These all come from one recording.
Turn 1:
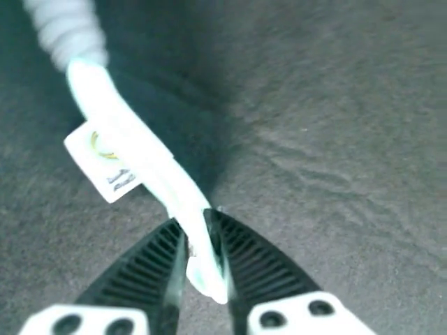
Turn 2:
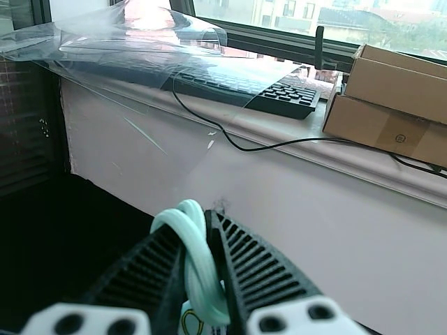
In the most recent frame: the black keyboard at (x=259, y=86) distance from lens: 443mm
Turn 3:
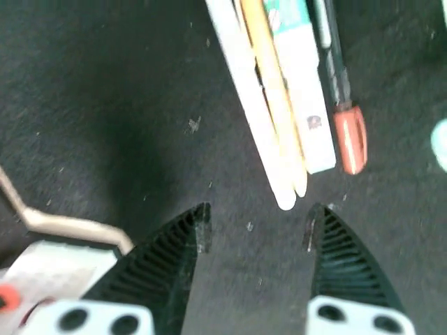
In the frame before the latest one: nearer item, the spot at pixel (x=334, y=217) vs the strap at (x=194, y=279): The strap at (x=194, y=279)
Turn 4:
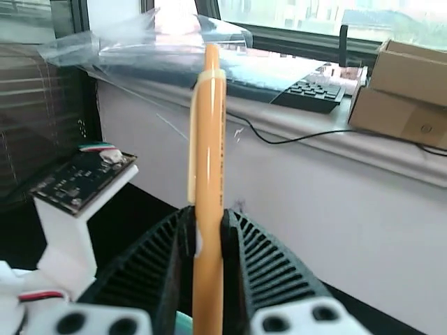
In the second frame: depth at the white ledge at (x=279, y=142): 401mm
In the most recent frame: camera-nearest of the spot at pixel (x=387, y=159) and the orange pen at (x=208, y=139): The orange pen at (x=208, y=139)
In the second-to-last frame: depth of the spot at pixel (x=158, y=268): 97mm
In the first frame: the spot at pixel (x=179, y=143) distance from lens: 133mm
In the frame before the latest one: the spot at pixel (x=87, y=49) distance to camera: 179mm
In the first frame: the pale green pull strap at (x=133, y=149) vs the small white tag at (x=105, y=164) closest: The pale green pull strap
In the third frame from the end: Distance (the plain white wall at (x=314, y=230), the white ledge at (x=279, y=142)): 145mm
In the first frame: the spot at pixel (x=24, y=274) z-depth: 133mm
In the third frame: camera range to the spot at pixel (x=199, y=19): 180mm
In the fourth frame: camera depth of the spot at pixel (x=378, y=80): 349mm
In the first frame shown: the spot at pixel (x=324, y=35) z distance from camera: 129mm
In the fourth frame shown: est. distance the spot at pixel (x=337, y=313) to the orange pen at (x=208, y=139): 77mm
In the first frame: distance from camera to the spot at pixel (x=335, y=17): 128mm
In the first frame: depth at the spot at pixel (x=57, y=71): 115mm
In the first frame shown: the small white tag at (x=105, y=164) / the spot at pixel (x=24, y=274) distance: 59mm
